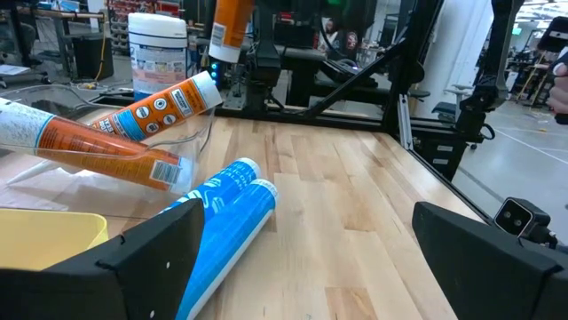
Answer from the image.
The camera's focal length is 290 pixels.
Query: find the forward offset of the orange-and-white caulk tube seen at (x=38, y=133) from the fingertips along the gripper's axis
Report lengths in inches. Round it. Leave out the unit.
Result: 7
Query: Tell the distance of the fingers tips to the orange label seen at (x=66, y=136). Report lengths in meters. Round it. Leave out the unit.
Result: 0.31
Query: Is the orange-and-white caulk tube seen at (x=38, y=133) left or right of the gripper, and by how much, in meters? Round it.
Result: 0.26 to the left
